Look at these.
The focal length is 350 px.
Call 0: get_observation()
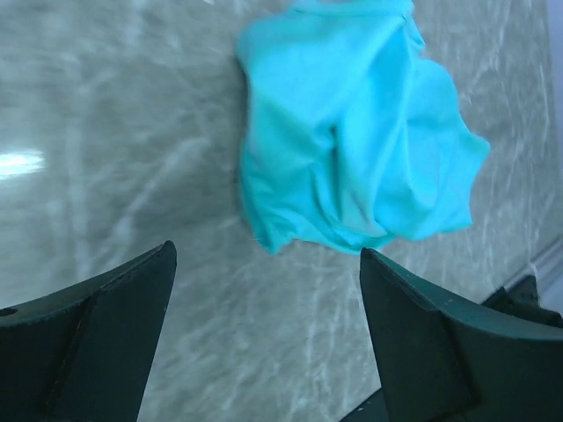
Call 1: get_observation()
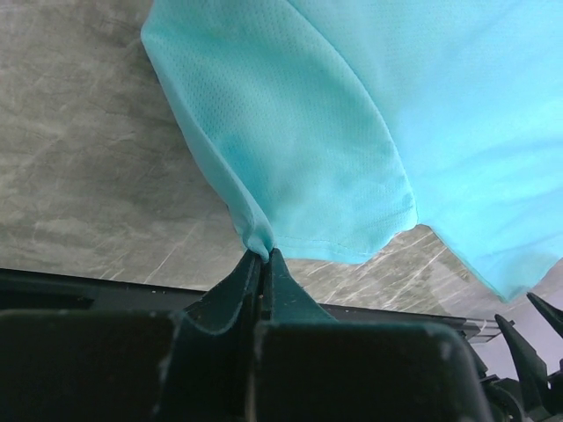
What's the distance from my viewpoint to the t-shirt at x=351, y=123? The distance from the camera to the t-shirt at x=351, y=123 comes out to 0.153 m.
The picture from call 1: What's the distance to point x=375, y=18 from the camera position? Point x=375, y=18 lies at roughly 0.124 m from the camera.
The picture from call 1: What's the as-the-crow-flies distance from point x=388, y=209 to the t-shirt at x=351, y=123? Going straight from point x=388, y=209 to the t-shirt at x=351, y=123 covers 0.069 m.
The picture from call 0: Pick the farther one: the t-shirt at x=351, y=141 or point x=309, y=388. Of the two, the t-shirt at x=351, y=141 and point x=309, y=388, the farther is point x=309, y=388.
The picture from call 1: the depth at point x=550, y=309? The camera is separated from point x=550, y=309 by 0.392 m.
